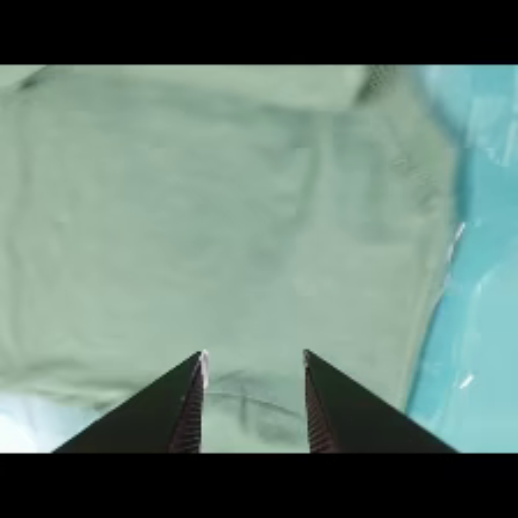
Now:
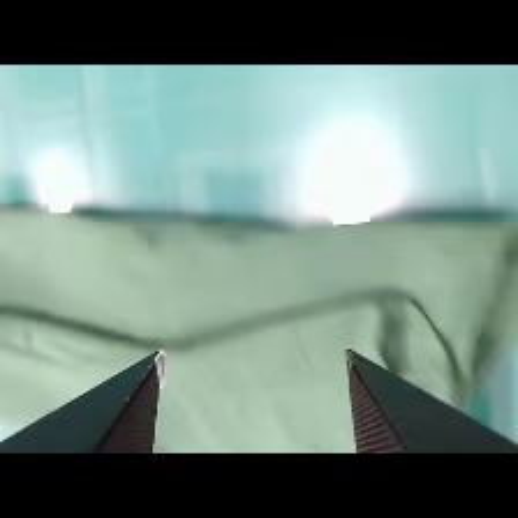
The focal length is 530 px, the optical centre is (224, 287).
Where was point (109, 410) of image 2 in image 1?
on the gripper
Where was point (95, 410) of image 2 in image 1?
on the gripper
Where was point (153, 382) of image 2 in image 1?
on the gripper
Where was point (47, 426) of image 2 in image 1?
on the gripper
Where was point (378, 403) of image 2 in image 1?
on the gripper
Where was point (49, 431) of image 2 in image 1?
on the gripper
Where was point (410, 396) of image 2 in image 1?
on the gripper
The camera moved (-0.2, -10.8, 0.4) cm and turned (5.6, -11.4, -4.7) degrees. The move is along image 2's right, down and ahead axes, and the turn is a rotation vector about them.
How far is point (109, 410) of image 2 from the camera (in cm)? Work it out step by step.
In image 1: it moves with the camera, so can't triangulate
Depth by eye ≈ 12.2 cm
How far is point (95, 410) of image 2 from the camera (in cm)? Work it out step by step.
In image 1: it moves with the camera, so can't triangulate
Depth by eye ≈ 12.1 cm
